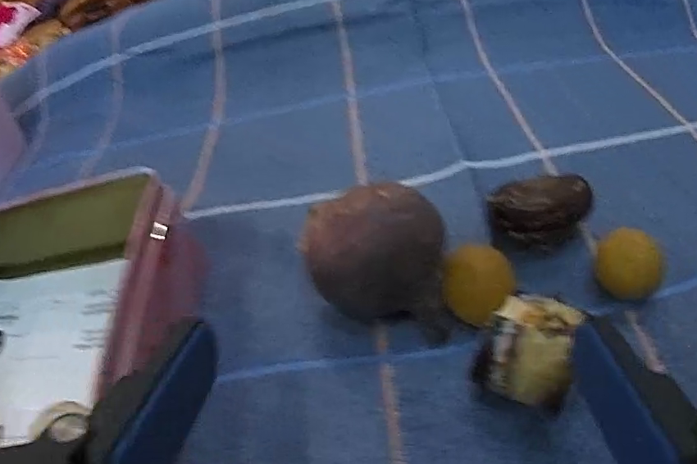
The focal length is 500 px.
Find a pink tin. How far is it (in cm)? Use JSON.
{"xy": [145, 267], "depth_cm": 15.5}
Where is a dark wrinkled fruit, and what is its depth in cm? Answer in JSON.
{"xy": [538, 209], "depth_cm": 17.7}
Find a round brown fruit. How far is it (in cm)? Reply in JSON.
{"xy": [374, 249], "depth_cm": 15.4}
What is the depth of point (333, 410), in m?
0.15
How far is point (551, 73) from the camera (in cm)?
29.7
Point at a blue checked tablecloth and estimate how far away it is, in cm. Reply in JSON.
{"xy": [571, 85], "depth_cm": 28.3}
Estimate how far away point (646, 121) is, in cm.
24.8
